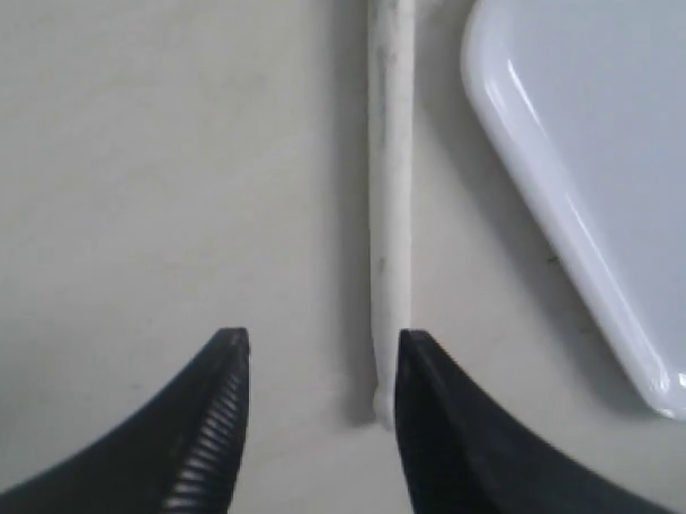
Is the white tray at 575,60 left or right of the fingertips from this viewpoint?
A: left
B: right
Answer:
B
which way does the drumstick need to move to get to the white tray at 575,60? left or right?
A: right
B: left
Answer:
A
